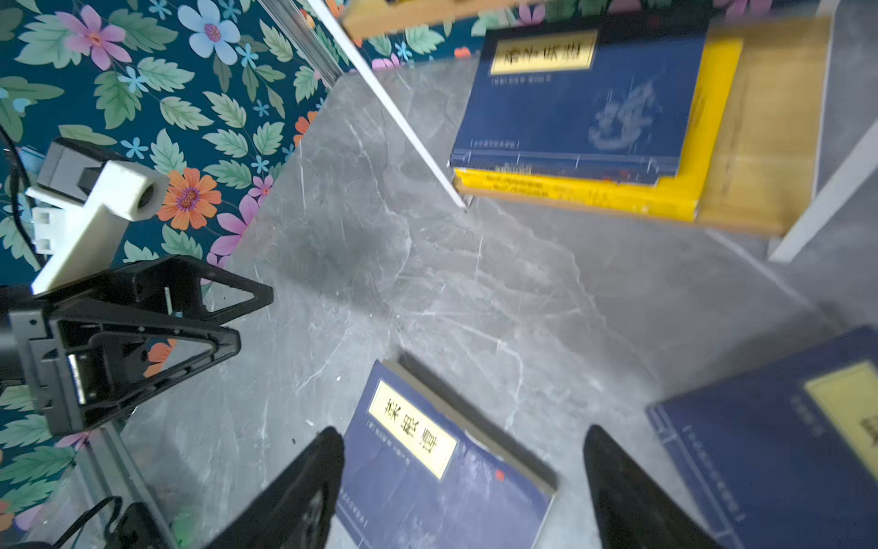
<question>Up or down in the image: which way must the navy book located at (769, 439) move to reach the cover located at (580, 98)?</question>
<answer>Up</answer>
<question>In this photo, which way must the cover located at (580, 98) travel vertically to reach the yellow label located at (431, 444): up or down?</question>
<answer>Down</answer>
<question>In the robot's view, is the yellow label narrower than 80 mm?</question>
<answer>Yep</answer>
